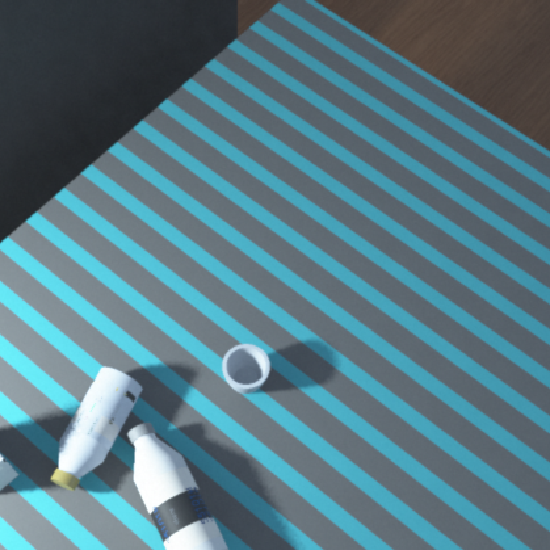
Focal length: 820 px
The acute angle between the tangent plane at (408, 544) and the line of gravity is 90°.
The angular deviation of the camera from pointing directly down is 28°.
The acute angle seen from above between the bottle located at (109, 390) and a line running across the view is 66°.
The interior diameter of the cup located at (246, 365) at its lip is 48 millimetres.
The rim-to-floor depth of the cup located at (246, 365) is 44 millimetres.
